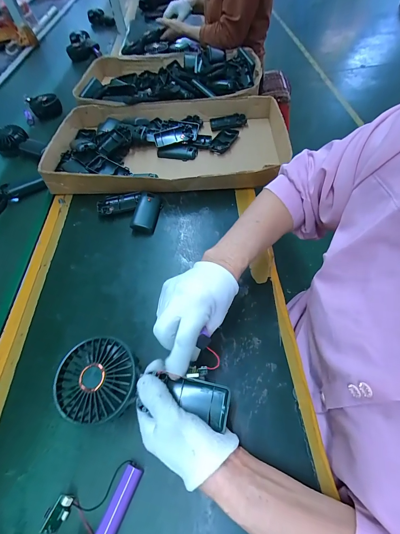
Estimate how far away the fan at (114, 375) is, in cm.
28.0
